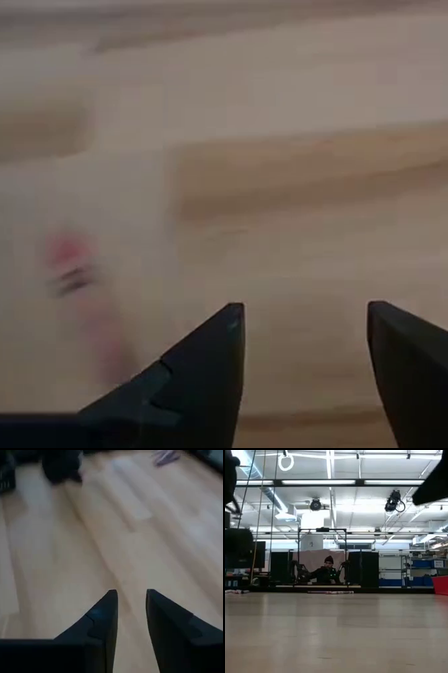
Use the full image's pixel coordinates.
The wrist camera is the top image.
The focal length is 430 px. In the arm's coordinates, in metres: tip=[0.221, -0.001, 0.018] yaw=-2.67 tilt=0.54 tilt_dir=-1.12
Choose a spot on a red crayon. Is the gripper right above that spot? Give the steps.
Red crayon: at (83, 300)
Going straight down, the gripper lands at: (302, 321)
Offset right in the picture ~ -0.074 m
Offset up in the picture ~ 0.007 m
Picture right, in the arm's axes = (cos(yaw), sin(yaw)) = (cos(-2.67), sin(-2.67)) = (-0.891, -0.454)
Picture up, in the arm's axes = (-sin(yaw), cos(yaw)) = (0.454, -0.891)
Move = offset right * picture right + offset up * picture up = -0.074 * (-0.891, -0.454) + 0.007 * (0.454, -0.891) = (0.069, 0.027) m
New position = tip + move = (0.221, -0.001) + (0.069, 0.027) = (0.290, 0.026) m
Length of the move = sqrt(0.069**2 + 0.027**2) = 0.074 m
Lined up (within 0.02 m)? 0.074 >= 0.02, so no
